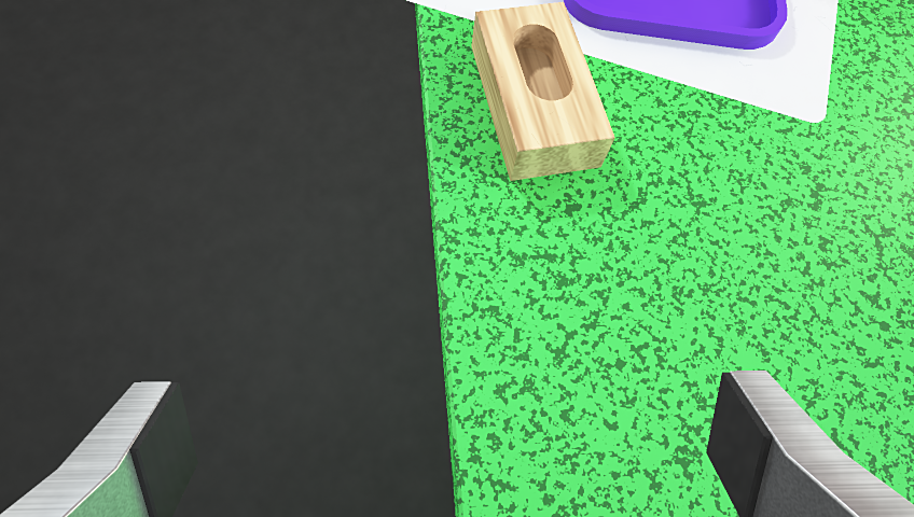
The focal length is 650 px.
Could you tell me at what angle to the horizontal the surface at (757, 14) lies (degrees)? 0
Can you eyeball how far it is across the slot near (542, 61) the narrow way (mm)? 29
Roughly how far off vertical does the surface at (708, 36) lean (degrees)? 2
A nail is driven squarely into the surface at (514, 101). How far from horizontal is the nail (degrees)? 90
